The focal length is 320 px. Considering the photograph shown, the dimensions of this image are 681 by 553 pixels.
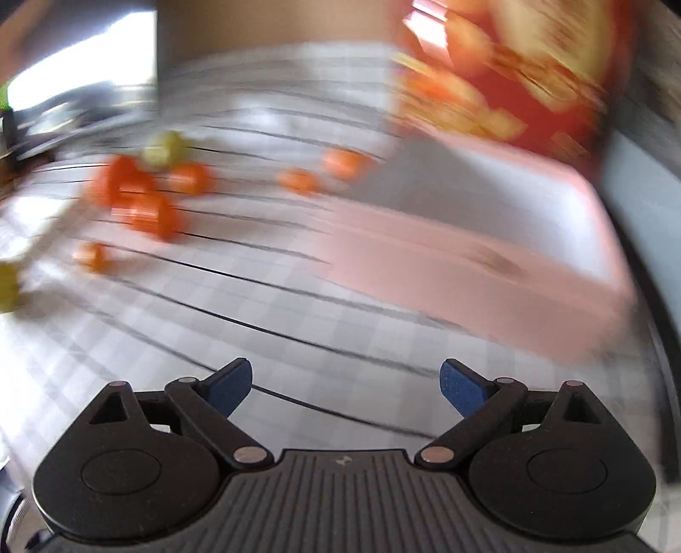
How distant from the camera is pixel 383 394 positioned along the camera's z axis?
0.543 ft

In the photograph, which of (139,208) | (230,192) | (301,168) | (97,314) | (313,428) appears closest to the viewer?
(313,428)

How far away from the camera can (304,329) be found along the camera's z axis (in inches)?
7.88

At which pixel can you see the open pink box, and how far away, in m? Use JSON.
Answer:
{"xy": [489, 272], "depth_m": 0.162}

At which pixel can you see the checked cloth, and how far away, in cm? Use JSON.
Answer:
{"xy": [298, 323], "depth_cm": 20.4}

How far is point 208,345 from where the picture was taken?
0.626 ft

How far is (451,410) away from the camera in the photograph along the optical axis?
6.13 inches

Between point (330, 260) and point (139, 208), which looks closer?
point (330, 260)

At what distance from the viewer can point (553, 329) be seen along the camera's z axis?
16.1 cm

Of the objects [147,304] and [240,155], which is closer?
[147,304]

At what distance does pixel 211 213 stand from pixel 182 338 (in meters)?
0.166

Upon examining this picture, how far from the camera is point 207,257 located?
0.840 ft

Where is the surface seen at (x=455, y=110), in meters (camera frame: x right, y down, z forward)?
(0.121, -0.192, 0.290)

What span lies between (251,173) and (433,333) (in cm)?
31.6

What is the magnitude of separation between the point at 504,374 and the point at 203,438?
6.67 inches

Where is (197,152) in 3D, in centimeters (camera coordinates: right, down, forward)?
(-23.0, -21.3, 42.7)

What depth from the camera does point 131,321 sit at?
20.4 centimetres

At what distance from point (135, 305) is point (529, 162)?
390 millimetres

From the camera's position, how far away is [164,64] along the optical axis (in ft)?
1.422
